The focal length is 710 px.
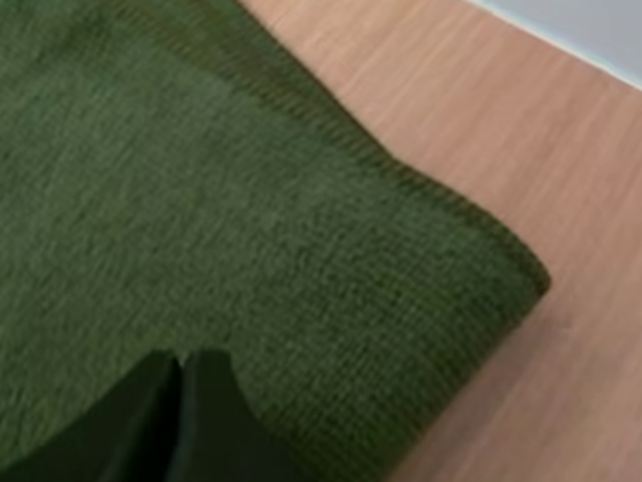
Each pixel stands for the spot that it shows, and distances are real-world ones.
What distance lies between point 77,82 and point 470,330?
10.6 cm

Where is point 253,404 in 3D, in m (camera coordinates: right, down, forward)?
(-0.012, 0.030, 0.130)

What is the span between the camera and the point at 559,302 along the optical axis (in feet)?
0.513

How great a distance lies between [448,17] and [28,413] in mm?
141

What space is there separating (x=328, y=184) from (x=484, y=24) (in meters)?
0.074

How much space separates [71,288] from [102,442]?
0.067 metres

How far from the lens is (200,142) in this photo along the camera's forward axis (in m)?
0.154

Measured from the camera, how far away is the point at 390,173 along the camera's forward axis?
0.145m

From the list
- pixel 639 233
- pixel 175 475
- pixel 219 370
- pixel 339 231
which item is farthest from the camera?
pixel 639 233

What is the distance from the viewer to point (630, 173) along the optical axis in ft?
0.553

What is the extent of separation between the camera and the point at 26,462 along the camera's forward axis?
0.074m

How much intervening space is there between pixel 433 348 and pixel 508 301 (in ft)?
0.054

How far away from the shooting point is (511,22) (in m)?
0.187

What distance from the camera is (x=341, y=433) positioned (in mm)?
129

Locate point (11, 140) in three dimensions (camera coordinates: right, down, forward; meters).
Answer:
(-0.070, -0.023, 0.154)

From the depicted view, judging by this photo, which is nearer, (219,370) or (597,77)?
(219,370)

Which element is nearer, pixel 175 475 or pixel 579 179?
pixel 175 475

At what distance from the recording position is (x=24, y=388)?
13.3cm

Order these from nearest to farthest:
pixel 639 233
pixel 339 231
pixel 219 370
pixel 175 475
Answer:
1. pixel 175 475
2. pixel 219 370
3. pixel 339 231
4. pixel 639 233

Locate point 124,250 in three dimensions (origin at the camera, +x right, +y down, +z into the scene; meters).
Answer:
(-0.041, 0.002, 0.144)

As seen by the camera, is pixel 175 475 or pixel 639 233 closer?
pixel 175 475

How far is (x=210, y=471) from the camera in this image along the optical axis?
75mm

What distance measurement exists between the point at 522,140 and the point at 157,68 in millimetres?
90
